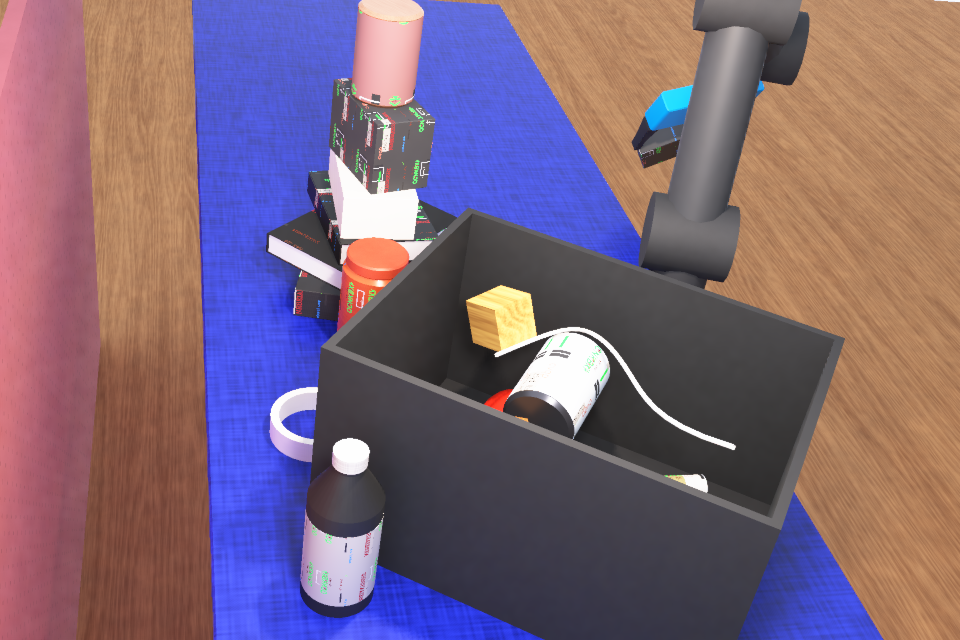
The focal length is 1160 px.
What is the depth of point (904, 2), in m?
5.823
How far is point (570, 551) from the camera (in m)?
0.976
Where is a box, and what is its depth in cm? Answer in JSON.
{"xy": [381, 141], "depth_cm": 131.7}
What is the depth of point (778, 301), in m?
3.268
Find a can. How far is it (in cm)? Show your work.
Pixel: (561, 384)
Edge pixels: (530, 365), (593, 403)
Span in pixels = √((593 - 530)² + (403 - 365)²) = 74 px
Real span ≈ 7.2 cm
Distance = focal length · real span / span in pixels = 1160 · 7.2 / 74 = 112.9 cm
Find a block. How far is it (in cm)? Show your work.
Pixel: (501, 318)
Edge pixels: (470, 323), (532, 313)
Span in pixels = √((532 - 470)² + (323 - 313)²) = 63 px
Real span ≈ 6.3 cm
Distance = focal length · real span / span in pixels = 1160 · 6.3 / 63 = 116.0 cm
